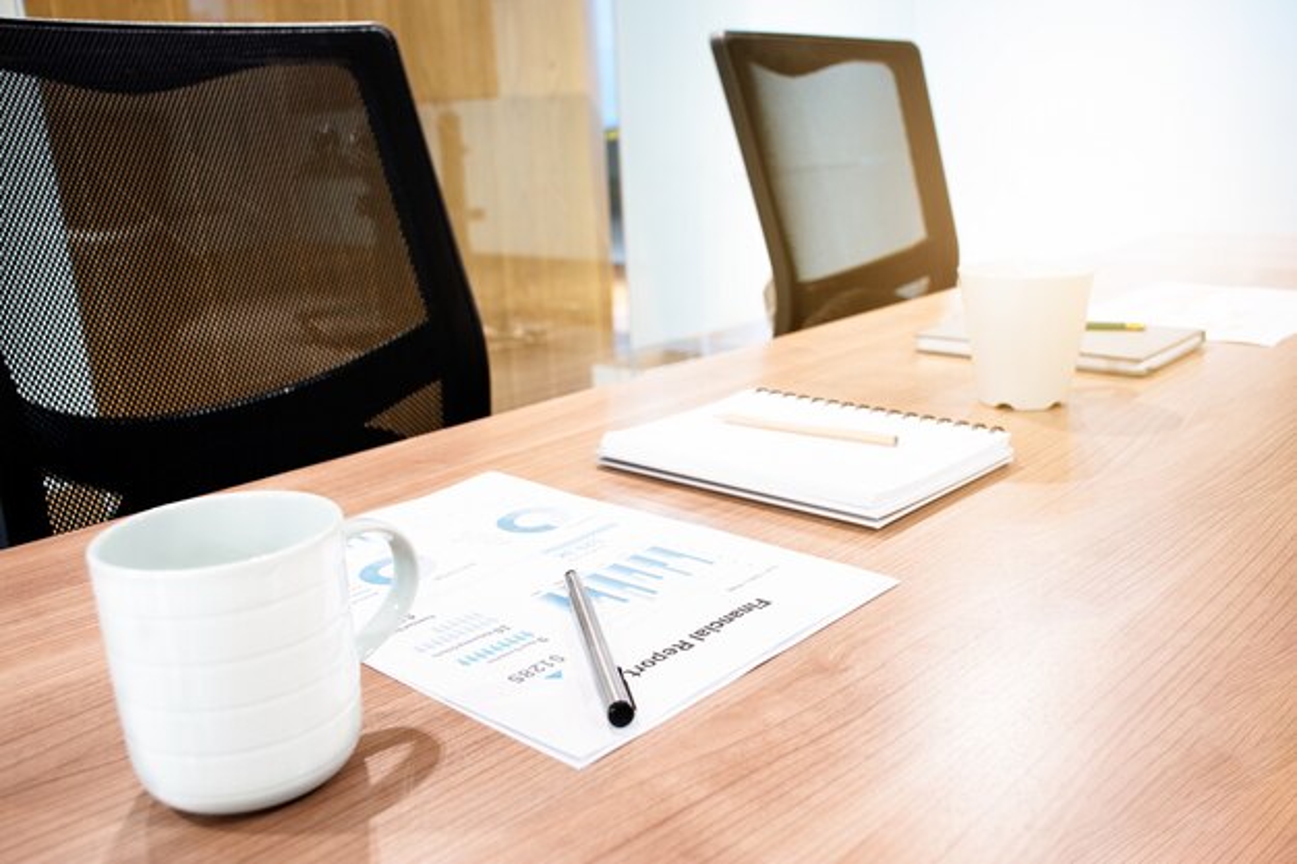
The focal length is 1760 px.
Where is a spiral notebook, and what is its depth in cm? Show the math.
Position in the image: (811, 454)
Edges: (599, 446), (1005, 463)
Size in pixels = sqrt((1005 - 599)**2 + (463 - 446)**2) = 406 px
Actual size ~ 26.3 cm
Distance = focal length * actual size / size in pixels = 1760 * 26.3 / 406 = 114.0 cm
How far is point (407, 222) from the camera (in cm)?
153.4
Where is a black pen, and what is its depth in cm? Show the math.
Position in the image: (599, 655)
Edges: (568, 570), (626, 724)
Size in pixels = sqrt((626 - 568)**2 + (724 - 570)**2) = 165 px
Actual size ~ 7.8 cm
Distance = focal length * actual size / size in pixels = 1760 * 7.8 / 165 = 83.2 cm
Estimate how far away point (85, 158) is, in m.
1.319
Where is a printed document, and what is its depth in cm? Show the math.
Position in the image: (630, 581)
Edges: (353, 601), (891, 585)
Size in pixels = sqrt((891 - 353)**2 + (601 - 585)**2) = 538 px
Actual size ~ 28.8 cm
Distance = focal length * actual size / size in pixels = 1760 * 28.8 / 538 = 94.2 cm
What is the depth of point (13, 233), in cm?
126.9
